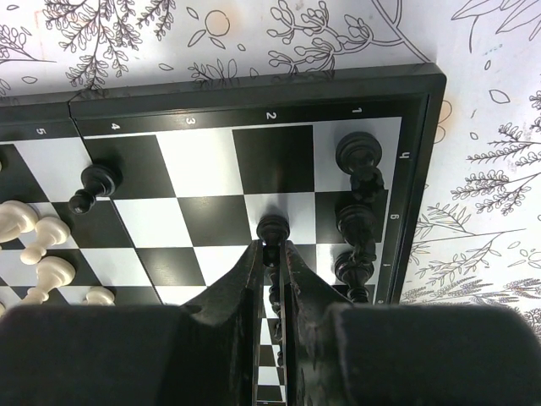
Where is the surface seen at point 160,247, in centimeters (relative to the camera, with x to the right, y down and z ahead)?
(-6.0, 2.1, 17.4)

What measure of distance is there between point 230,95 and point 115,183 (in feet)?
0.21

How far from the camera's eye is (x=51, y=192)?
0.16 metres

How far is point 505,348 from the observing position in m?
0.03

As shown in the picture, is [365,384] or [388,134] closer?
[365,384]

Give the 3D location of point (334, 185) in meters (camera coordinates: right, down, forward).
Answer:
(0.026, -0.009, 0.142)

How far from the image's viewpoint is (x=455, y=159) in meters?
0.15

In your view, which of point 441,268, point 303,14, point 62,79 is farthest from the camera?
point 441,268

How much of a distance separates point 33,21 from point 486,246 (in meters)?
0.23

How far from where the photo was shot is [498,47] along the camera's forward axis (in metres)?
0.12

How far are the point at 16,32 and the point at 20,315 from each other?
14.5cm

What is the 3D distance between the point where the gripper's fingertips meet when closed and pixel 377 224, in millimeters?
51

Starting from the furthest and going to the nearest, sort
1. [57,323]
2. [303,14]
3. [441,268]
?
[441,268] > [303,14] > [57,323]

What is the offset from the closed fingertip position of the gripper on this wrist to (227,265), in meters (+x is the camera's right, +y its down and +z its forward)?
(-0.023, 0.012, 0.029)

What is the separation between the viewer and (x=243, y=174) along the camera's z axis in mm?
142

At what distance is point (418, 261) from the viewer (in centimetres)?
19.1

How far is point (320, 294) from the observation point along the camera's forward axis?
8.5 cm

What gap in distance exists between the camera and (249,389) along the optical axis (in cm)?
11.0

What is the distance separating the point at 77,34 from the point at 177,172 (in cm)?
6.5

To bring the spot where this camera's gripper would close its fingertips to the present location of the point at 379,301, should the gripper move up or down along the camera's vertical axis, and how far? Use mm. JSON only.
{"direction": "down", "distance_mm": 35}

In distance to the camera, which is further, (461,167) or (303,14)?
(461,167)

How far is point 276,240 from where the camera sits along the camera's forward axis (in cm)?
15.4

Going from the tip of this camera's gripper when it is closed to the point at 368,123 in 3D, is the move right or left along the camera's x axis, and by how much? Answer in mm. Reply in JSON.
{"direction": "right", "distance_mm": 38}

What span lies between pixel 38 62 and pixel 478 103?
0.18 meters

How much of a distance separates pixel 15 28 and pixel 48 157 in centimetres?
5.1

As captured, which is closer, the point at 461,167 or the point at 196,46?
the point at 196,46

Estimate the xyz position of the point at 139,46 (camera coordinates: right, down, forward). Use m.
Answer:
(-0.053, -0.063, 0.129)
